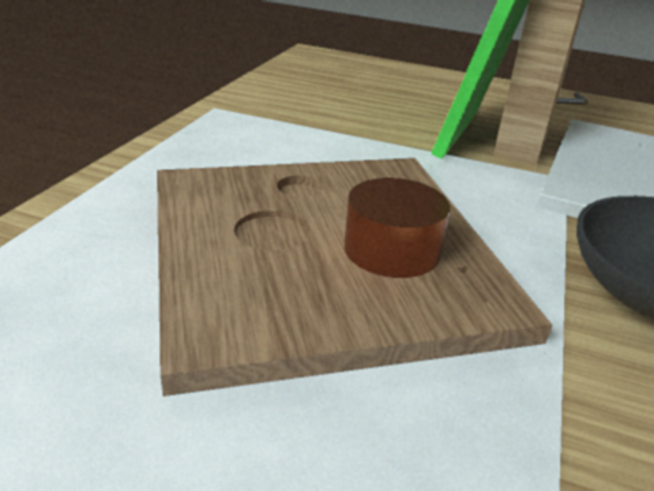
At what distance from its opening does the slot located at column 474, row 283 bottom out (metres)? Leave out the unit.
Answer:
0.004
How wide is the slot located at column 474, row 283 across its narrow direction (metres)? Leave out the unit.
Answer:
0.006
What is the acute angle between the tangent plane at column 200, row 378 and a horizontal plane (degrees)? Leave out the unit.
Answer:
90
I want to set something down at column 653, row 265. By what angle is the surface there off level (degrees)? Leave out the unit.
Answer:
2
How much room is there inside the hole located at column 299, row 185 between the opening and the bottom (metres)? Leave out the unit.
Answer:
0.006
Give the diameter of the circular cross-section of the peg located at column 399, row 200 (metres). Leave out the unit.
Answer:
0.052
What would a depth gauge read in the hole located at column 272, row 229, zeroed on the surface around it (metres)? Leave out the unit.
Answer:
0.004
